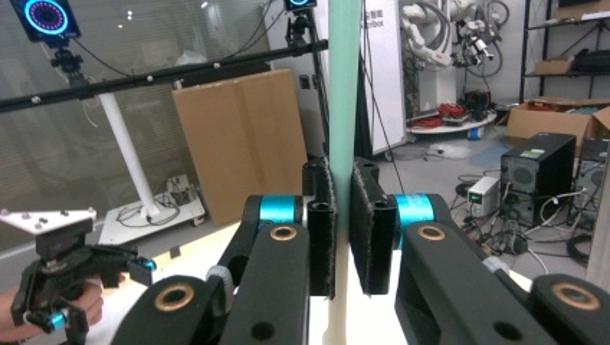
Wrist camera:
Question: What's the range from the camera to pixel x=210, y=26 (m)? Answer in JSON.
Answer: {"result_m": 2.50}

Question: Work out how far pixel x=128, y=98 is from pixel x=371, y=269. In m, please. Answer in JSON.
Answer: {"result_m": 2.67}

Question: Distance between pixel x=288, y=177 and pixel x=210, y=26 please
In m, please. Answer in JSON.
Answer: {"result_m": 1.39}

